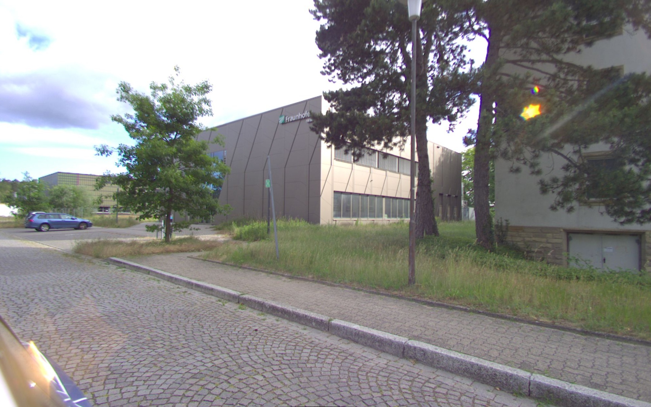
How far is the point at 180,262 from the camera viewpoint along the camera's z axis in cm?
984

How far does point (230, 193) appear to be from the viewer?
32.5 m

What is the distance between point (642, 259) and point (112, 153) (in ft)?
70.0

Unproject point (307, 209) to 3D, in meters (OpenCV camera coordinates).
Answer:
(-0.98, 0.51, 25.66)

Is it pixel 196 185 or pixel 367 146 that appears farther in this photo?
pixel 196 185

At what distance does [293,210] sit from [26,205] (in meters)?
29.9

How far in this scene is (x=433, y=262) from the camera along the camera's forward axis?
8.90 meters

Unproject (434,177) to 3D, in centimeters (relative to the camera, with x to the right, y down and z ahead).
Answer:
(553, -117, 1647)

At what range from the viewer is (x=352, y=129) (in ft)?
38.1

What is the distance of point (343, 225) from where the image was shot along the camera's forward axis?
24.0 metres

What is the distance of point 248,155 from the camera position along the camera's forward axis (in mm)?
30648

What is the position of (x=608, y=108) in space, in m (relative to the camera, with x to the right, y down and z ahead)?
(7.26, -2.30, 8.52)

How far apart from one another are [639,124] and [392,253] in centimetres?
668

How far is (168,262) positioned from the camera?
9.81 meters

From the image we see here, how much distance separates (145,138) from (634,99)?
1708 cm

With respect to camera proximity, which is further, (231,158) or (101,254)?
(231,158)

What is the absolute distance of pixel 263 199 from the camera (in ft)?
96.2

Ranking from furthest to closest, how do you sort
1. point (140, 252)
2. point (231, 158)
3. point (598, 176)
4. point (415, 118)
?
point (231, 158) → point (140, 252) → point (598, 176) → point (415, 118)

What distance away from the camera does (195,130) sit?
48.4ft

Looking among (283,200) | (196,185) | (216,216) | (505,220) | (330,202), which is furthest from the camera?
(283,200)

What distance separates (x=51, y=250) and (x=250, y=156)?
58.3ft

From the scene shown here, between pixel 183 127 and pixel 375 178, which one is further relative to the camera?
pixel 375 178

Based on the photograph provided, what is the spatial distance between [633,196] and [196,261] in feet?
38.1
